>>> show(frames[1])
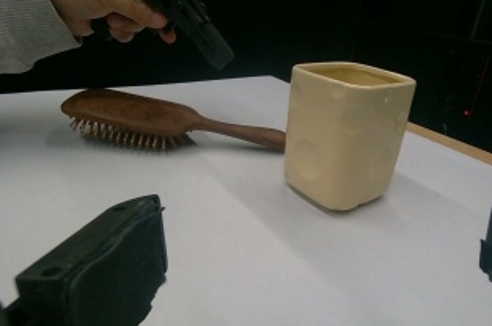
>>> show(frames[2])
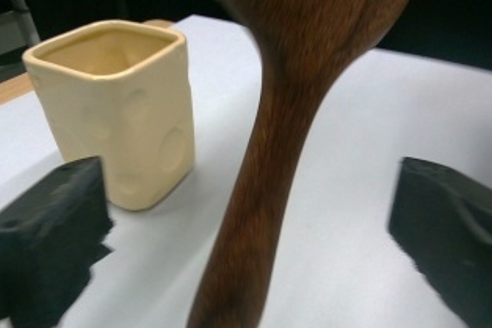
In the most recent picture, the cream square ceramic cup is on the left.
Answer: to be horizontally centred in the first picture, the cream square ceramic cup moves left.
